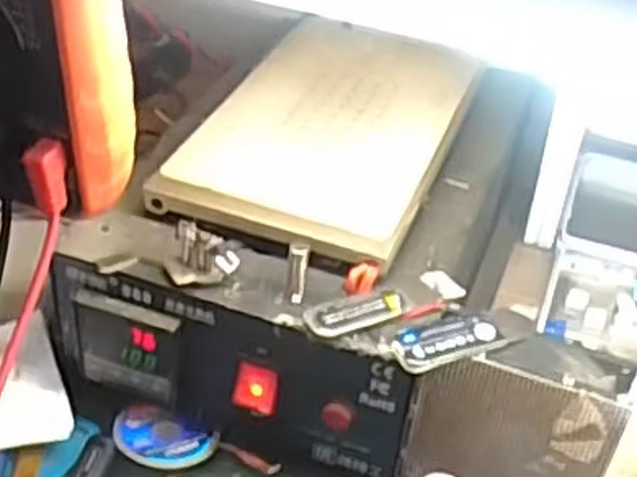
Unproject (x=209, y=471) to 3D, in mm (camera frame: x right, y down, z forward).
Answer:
(-47, 102, 415)

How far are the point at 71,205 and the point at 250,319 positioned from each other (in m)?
0.090

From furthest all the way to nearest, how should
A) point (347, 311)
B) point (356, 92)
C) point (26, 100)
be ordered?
1. point (356, 92)
2. point (347, 311)
3. point (26, 100)

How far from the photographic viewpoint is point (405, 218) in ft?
1.356

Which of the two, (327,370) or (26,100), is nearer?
(26,100)

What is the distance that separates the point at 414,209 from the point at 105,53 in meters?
0.166

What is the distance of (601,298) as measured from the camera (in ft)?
1.713

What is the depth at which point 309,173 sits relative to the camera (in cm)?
42.9

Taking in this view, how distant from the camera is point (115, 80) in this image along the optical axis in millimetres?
315

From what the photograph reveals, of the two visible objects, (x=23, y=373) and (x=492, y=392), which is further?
(x=23, y=373)

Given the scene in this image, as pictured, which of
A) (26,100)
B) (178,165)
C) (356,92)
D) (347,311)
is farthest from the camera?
(356,92)

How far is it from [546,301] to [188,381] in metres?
0.211

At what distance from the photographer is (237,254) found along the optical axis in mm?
403

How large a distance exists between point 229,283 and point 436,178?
0.120 metres

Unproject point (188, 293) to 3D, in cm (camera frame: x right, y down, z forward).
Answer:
(-5.2, 2.2, 38.2)

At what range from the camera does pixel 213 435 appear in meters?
0.423

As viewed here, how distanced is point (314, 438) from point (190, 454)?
5.5cm

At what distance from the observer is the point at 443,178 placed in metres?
0.451

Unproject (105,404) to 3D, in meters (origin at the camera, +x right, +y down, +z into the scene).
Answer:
(-0.096, 0.074, 0.429)

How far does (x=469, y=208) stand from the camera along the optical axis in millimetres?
444

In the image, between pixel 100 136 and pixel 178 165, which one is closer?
pixel 100 136

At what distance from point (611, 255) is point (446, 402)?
0.208 metres

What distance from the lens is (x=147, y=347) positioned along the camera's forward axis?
40.0 cm
